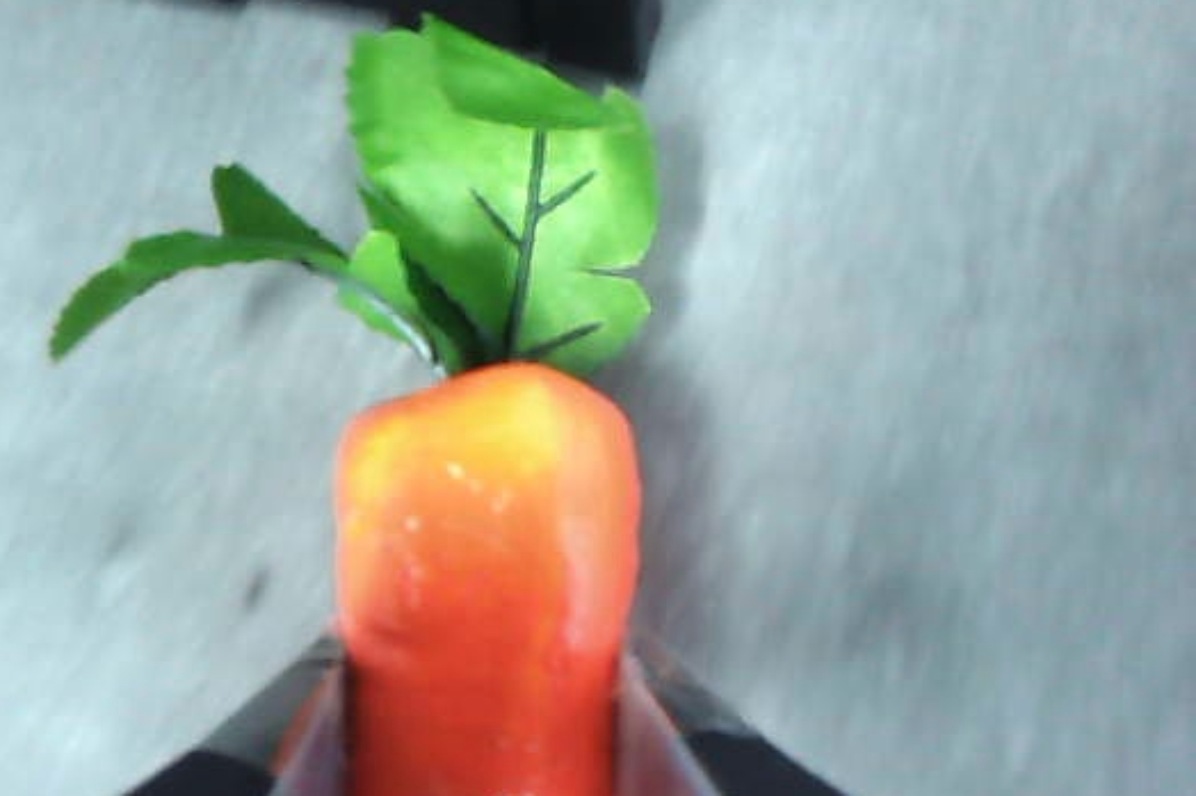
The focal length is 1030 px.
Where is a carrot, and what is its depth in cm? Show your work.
Location: (489, 484)
Opposite edges: (352, 685), (612, 685)
Size in the image = 612 − 352 = 260 px
Real size ≈ 3.0 cm
Depth = focal length × real size ÷ size in the image = 1030 × 3.0 ÷ 260 = 11.9 cm
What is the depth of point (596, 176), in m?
0.131
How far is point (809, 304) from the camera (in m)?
0.151
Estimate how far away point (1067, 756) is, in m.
0.137
